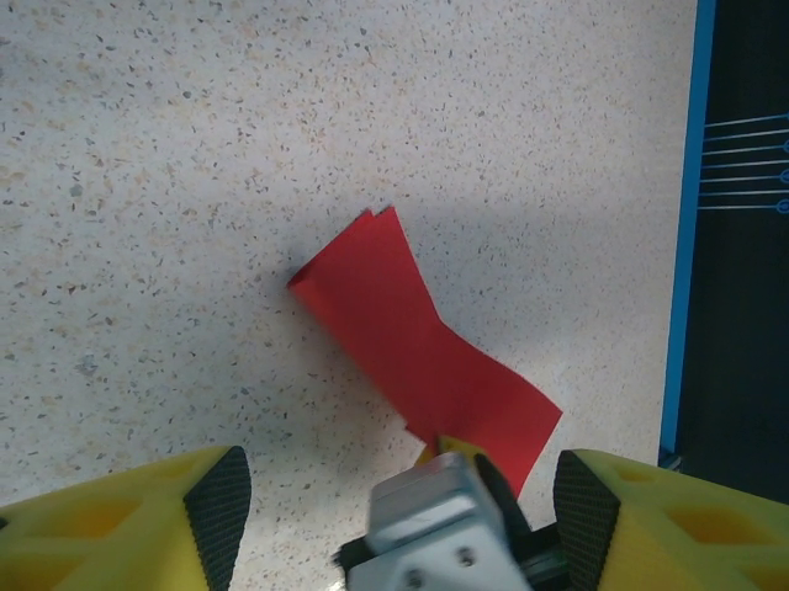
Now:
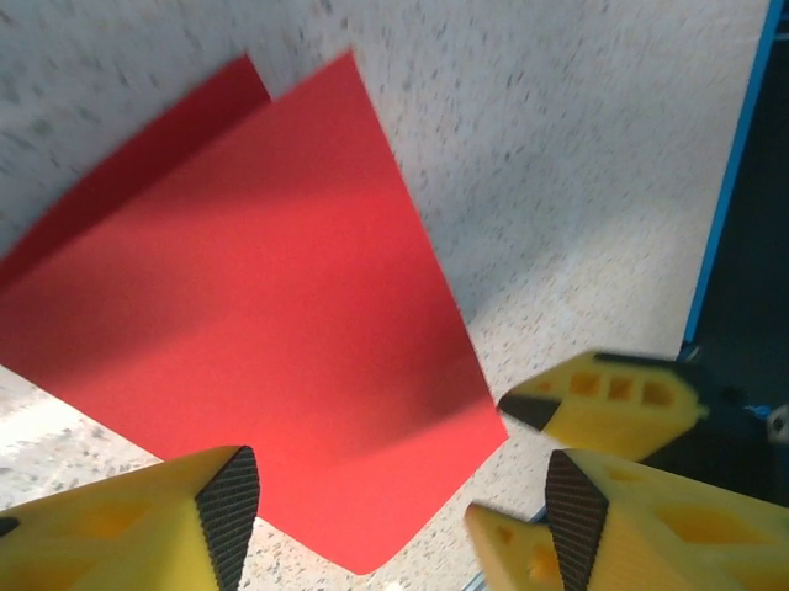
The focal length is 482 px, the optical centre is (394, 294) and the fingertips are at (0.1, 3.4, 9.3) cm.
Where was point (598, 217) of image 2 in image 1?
[553, 334]
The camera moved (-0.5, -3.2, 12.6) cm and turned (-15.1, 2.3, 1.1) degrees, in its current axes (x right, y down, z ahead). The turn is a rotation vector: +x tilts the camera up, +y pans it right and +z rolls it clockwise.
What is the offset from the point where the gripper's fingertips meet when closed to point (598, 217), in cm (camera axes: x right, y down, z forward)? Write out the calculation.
Same point in image 1: (553, 334)
Lens distortion: small
With the camera's turn undone = (553, 334) rotated by (15.1, -2.3, -1.1) degrees = (533, 203)
Parallax in x = 533 - 598 = -65 px
Pixels from centre = 533 - 394 = 139 px
Depth = (focal length * move right - pixels from centre * move ahead) / parallax = (482 * (-0.5) - 139 * 12.6) / (-65) = (-241 - 1751.4) / (-65) = -1992.4 / (-65) = 30.7 cm
Right of the camera ~ 13.1 cm
Down from the camera ~ -5.0 cm
From the fingertips = (right, down, depth) - fingertips = (13.1, -5.0, 30.7) - (0.1, 3.4, 9.3) = (13.0, -8.4, 21.4) cm
Would closing now pinch that exact spot? no
